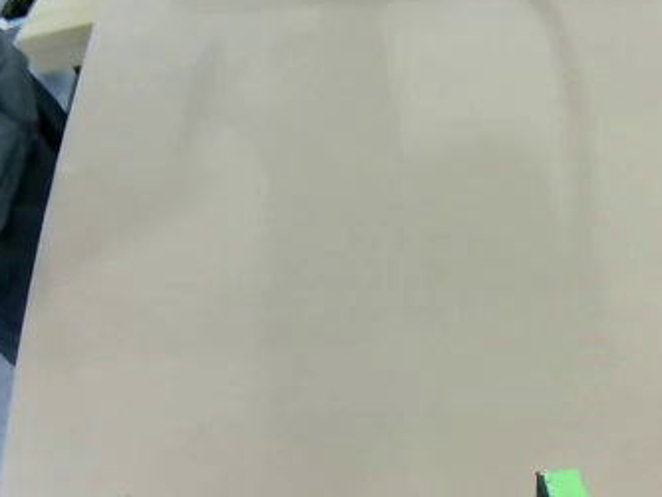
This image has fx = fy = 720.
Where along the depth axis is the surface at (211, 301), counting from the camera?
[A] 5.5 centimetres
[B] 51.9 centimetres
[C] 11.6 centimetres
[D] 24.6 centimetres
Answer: [B]
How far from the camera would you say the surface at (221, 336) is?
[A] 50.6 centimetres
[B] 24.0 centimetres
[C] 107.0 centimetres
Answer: [A]
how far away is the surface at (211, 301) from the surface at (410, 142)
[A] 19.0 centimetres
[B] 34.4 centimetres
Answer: [A]
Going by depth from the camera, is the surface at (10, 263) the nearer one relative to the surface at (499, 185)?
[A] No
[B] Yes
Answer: [A]
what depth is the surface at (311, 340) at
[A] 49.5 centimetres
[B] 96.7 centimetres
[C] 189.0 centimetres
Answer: [A]
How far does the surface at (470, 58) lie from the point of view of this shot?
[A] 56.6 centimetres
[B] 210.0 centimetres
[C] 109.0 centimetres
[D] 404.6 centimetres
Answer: [A]
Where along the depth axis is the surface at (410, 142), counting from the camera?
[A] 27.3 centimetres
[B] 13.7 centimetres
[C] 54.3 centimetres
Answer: [C]
